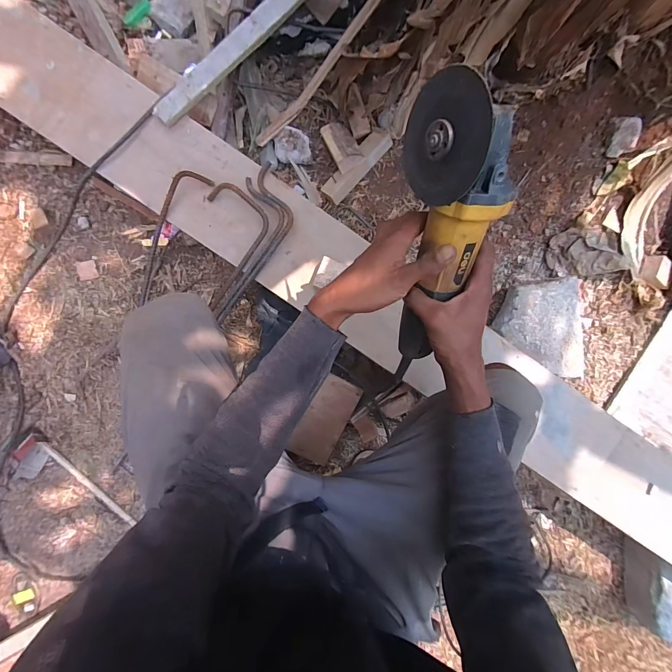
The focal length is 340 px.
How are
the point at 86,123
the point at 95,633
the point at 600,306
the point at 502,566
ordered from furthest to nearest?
the point at 600,306 → the point at 86,123 → the point at 502,566 → the point at 95,633

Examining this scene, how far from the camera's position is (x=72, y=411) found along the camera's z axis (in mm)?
726

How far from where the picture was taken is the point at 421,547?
0.452 m

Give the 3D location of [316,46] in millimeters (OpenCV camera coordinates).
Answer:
(-41, -604, 710)

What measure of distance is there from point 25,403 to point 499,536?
89.9 cm

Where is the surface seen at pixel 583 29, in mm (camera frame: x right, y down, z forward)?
(394, -487, 541)

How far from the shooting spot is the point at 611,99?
720 millimetres

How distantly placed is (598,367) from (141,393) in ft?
3.228

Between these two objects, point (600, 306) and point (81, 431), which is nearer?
point (81, 431)

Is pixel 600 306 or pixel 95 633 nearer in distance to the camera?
pixel 95 633

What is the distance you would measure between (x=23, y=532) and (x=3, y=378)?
0.328 m

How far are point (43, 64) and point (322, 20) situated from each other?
0.515m

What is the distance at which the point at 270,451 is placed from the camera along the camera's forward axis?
1.220 ft

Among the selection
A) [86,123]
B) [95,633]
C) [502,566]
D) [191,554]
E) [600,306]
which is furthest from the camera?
[600,306]

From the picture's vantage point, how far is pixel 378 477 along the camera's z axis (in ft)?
1.538

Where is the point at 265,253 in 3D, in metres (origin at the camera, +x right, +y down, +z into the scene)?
(-0.127, -0.149, 0.617)

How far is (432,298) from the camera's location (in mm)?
370

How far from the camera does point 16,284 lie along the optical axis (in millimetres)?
705

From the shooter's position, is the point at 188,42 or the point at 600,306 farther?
the point at 600,306

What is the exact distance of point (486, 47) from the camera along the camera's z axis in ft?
1.266

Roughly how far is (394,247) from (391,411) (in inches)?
19.24

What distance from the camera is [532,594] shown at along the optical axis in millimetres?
339

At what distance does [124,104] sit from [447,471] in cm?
80.6
